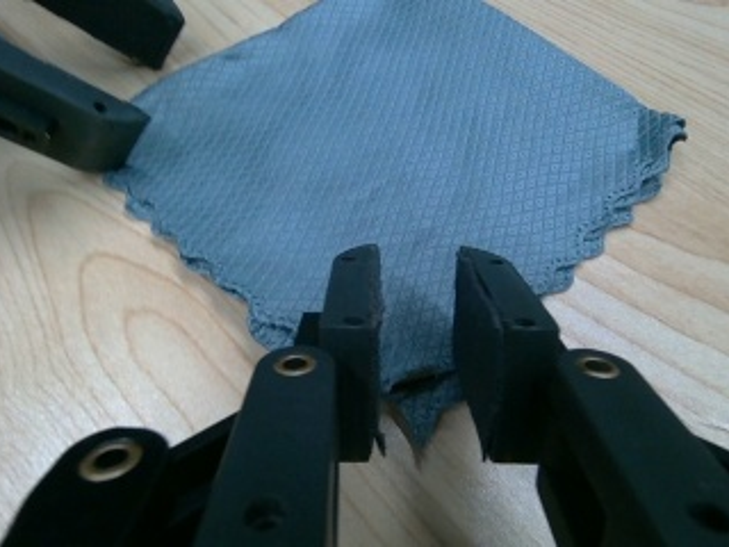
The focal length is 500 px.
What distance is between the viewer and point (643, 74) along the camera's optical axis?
0.159 m

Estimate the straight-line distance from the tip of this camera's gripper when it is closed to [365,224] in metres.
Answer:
0.024

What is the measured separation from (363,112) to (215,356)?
0.084 meters

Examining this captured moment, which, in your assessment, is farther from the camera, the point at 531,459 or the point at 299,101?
the point at 299,101

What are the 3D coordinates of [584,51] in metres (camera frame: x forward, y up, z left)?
(0.166, 0.076, -0.075)

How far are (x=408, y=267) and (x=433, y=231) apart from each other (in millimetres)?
20

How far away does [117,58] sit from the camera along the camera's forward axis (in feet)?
0.553

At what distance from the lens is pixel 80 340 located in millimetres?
115

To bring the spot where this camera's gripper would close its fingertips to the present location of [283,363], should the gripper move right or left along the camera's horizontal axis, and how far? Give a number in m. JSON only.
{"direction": "left", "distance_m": 0.023}

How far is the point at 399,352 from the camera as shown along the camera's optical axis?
0.099 m

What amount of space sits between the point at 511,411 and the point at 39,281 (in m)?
0.116

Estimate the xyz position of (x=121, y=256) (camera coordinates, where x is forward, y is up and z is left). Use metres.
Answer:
(0.127, 0.004, 0.061)

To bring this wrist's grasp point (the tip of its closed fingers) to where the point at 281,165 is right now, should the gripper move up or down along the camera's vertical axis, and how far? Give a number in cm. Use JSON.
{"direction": "up", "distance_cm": 3.7}

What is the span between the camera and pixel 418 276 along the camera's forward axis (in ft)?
0.353

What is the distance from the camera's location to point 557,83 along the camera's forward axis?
0.153 meters

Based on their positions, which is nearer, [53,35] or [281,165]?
[281,165]

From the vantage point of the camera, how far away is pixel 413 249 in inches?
4.43

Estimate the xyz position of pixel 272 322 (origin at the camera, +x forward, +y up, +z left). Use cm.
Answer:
(10.6, -1.0, 2.0)

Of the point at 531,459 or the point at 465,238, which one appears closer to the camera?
the point at 531,459

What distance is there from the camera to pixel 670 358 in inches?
4.29

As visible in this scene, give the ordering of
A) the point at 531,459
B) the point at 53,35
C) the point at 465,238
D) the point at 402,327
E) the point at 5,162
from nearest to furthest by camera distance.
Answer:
1. the point at 531,459
2. the point at 402,327
3. the point at 465,238
4. the point at 5,162
5. the point at 53,35

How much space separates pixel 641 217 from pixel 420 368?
0.078m

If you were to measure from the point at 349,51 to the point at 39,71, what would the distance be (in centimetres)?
9.0

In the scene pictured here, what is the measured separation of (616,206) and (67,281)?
142 millimetres

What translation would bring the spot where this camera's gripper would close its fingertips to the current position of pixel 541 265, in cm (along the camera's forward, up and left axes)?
(0.9, 0.8, -3.2)

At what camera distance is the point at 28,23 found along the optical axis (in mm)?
180

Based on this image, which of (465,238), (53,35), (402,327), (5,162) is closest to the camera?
(402,327)
